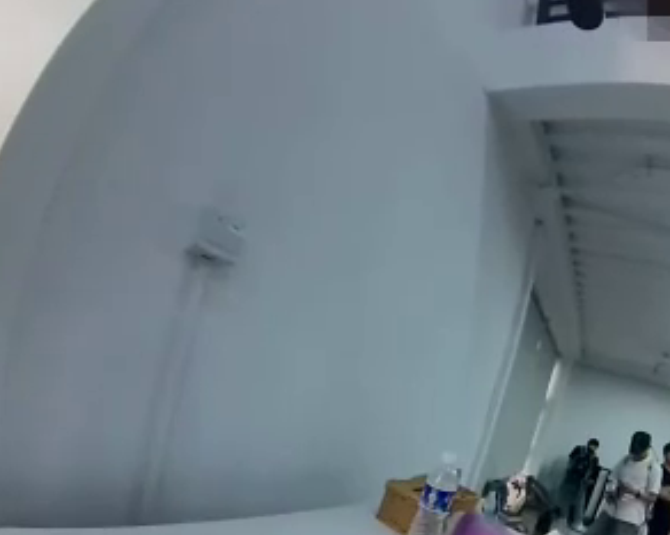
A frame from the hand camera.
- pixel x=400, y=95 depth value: 101.4cm
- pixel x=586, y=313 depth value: 335.0cm
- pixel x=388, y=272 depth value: 100.7cm
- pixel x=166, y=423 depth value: 54.1cm
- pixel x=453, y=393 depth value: 141.6cm
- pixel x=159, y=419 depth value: 53.3cm
